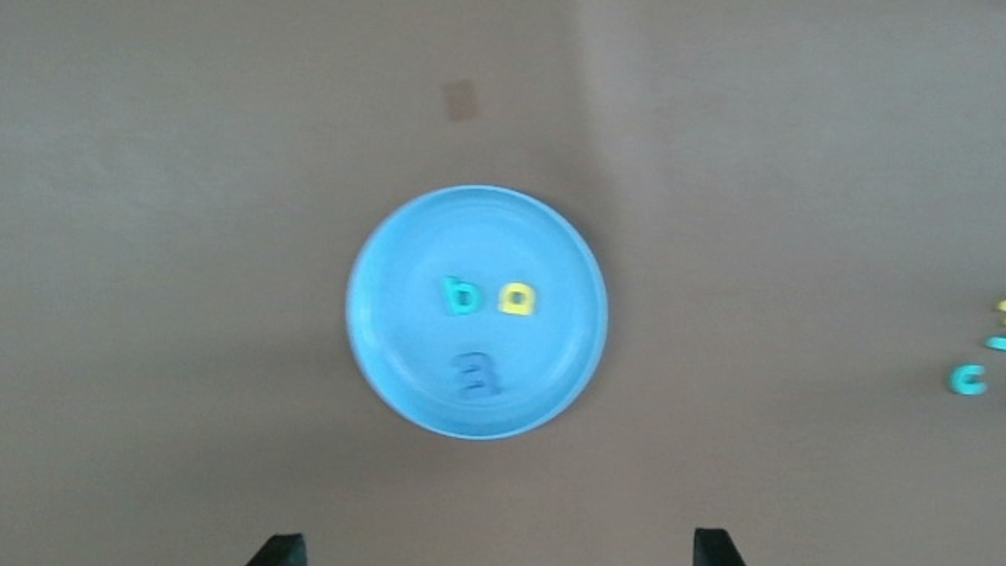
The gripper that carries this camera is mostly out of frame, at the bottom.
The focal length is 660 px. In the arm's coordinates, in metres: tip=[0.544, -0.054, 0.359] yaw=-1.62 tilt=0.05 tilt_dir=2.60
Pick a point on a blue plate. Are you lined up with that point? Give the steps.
Blue plate: pixel (406, 246)
Spot straight below the gripper: (543, 314)
Error right in the image ≈ -0.105 m
Error up in the image ≈ 0.057 m
Image right, in the arm's axes = (cos(yaw), sin(yaw)) = (cos(-1.62), sin(-1.62)) = (-0.049, -0.999)
Image up, in the arm's axes = (-sin(yaw), cos(yaw)) = (0.999, -0.049)
Move = error right × image right + error up × image up = -0.105 × (-0.049, -0.999) + 0.057 × (0.999, -0.049) = (0.062, 0.102) m
New position = tip + move = (0.544, -0.054) + (0.062, 0.102) = (0.606, 0.048) m
Distance to move = √(0.062² + 0.102²) = 0.119 m
Lined up (within 0.02 m)? 0.119 ≥ 0.02, so no
